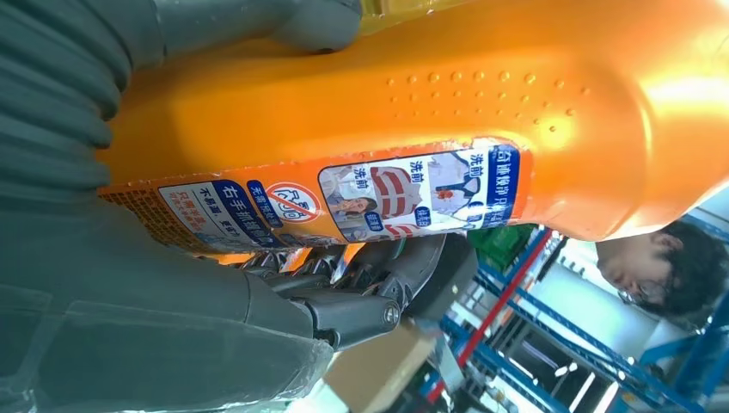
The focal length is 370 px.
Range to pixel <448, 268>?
~33.2in
